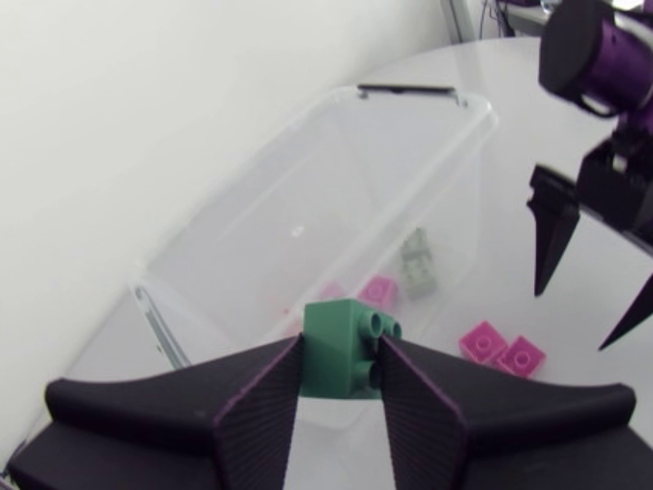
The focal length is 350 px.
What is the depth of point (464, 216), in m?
0.268
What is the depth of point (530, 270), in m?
0.317
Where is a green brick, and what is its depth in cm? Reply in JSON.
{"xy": [345, 325], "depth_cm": 10.2}
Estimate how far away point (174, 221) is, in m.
0.620
